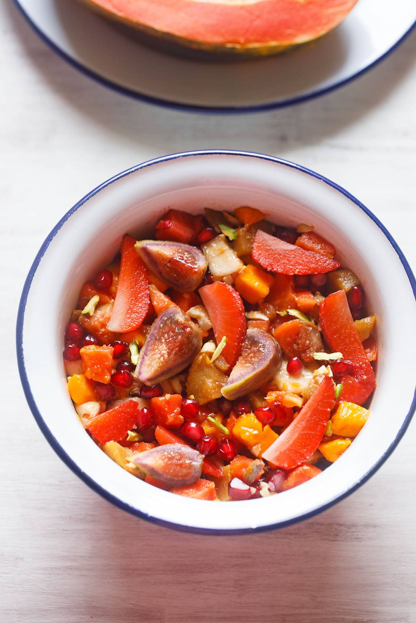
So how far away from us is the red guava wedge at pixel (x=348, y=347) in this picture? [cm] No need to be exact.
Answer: 36
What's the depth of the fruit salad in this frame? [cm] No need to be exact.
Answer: 36
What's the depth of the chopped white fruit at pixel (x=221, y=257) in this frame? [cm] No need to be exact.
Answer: 37
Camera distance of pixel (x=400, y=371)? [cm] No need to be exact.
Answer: 34
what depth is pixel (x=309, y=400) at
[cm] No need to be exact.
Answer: 35
